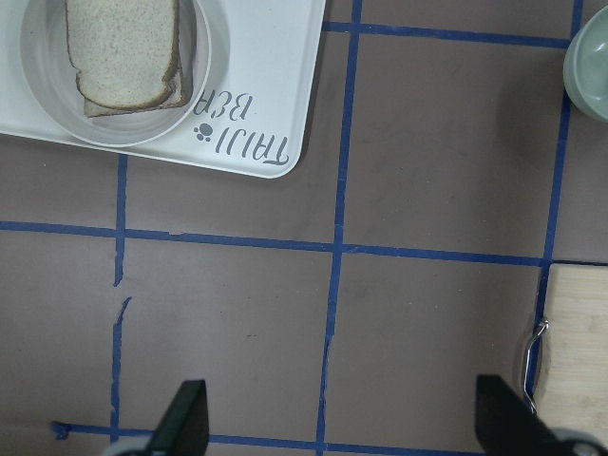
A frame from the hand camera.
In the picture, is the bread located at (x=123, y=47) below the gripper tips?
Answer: no
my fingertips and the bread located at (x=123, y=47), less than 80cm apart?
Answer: yes
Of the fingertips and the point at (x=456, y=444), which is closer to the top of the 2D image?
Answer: the fingertips
